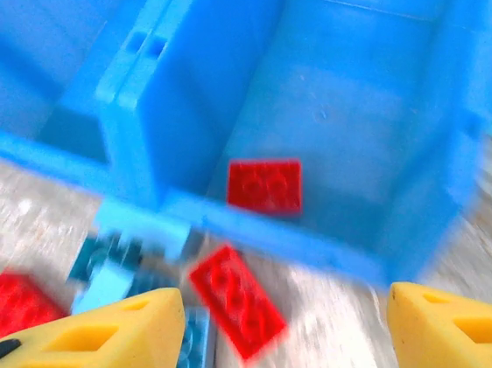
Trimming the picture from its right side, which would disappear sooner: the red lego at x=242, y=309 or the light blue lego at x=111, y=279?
the red lego
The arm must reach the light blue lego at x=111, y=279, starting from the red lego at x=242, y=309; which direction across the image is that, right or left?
left
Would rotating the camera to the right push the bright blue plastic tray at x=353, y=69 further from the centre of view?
no
